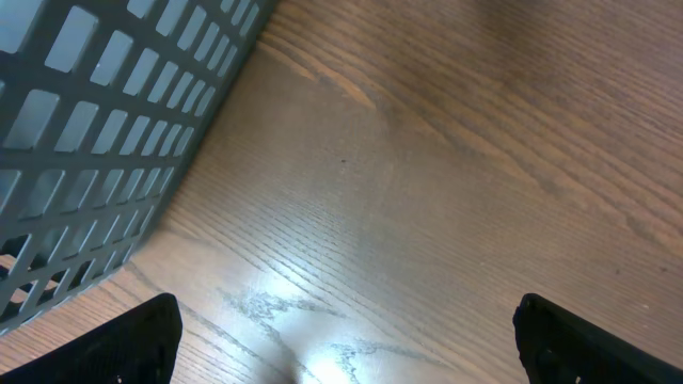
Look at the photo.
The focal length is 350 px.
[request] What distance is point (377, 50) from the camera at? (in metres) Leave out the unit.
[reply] 0.314
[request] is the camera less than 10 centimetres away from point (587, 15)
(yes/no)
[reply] No.
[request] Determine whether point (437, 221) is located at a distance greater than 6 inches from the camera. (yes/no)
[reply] Yes.
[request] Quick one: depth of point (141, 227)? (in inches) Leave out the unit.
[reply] 11.4
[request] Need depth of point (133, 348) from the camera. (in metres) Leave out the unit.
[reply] 0.076
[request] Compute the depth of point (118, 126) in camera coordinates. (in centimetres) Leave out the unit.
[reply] 18.8
